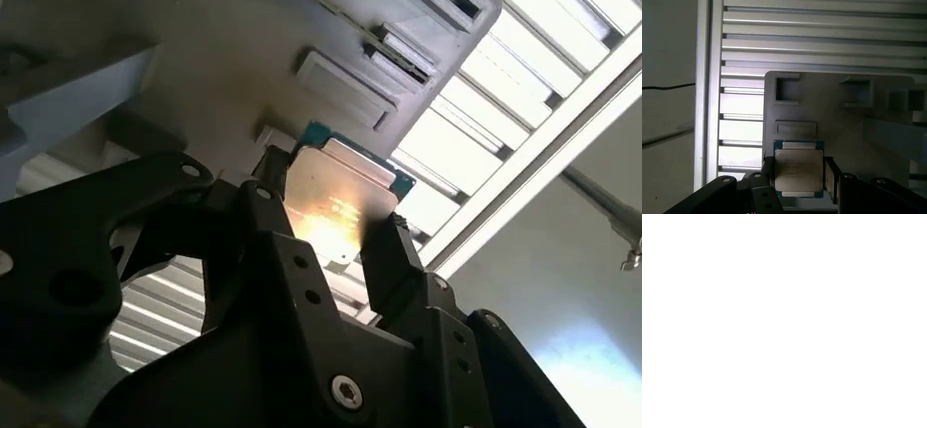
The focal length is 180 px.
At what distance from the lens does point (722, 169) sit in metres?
0.268

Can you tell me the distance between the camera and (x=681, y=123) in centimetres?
111.3

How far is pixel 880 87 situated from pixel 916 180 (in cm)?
15.3

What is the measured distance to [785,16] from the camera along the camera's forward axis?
256 millimetres

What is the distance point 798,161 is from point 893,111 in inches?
7.15

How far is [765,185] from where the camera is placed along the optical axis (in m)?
0.105

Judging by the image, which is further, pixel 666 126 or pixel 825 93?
pixel 666 126

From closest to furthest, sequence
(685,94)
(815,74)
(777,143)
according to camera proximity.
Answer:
(777,143) → (815,74) → (685,94)

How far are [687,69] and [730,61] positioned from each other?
1018mm

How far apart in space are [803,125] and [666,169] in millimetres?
1232

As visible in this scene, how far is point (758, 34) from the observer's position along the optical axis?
0.258m

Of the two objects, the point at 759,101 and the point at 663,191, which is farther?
the point at 663,191

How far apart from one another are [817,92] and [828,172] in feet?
0.452

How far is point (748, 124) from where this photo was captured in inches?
10.38

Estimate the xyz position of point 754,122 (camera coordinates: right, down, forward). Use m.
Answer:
(-0.046, 0.020, 0.263)

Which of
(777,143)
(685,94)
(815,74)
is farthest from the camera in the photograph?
(685,94)

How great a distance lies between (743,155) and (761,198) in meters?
0.184

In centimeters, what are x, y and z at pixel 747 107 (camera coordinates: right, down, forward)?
(-5.5, -0.2, 26.3)

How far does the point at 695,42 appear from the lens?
43.25 inches

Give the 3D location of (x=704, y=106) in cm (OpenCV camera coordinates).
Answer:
(-12.0, -0.4, 26.2)

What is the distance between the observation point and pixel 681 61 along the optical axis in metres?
1.106

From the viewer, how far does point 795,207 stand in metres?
0.257

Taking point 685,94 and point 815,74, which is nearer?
point 815,74
